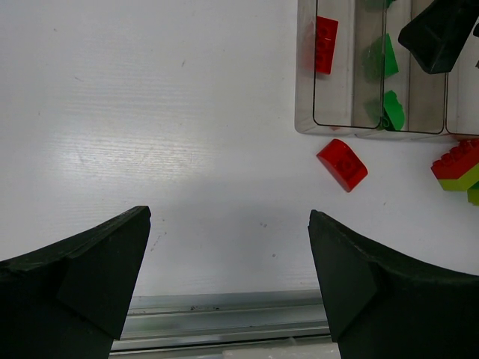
the red lego at x=337, y=156 fingertip range (metres) = 0.24
the yellow-green lego at x=469, y=179 fingertip range (metres) = 0.37
the green lego at x=371, y=56 fingertip range (metres) = 0.32
